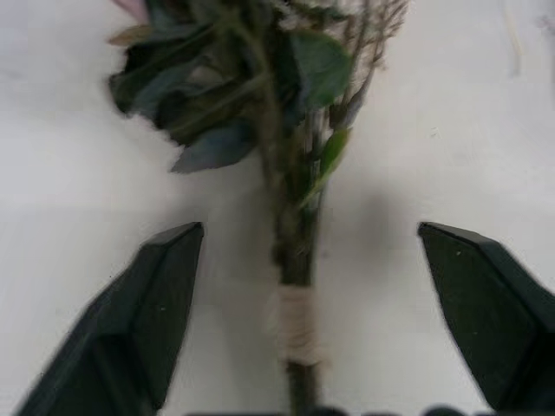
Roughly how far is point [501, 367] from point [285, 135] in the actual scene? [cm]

7.7

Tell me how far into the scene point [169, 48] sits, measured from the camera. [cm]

9.4

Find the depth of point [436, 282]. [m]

0.096

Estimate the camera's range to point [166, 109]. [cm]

9.8

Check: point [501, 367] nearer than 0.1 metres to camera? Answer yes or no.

Yes

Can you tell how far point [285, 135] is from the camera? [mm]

103

